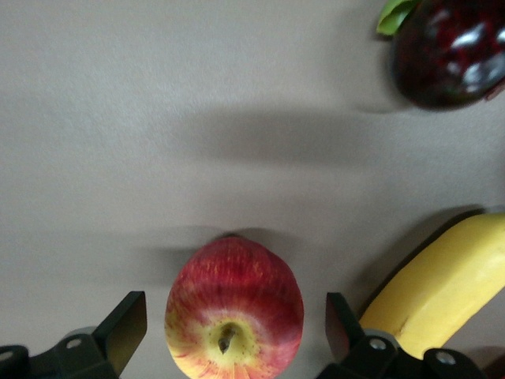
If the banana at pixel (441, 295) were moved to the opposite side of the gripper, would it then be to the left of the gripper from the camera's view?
yes
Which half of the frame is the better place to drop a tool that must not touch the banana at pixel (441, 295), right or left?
left
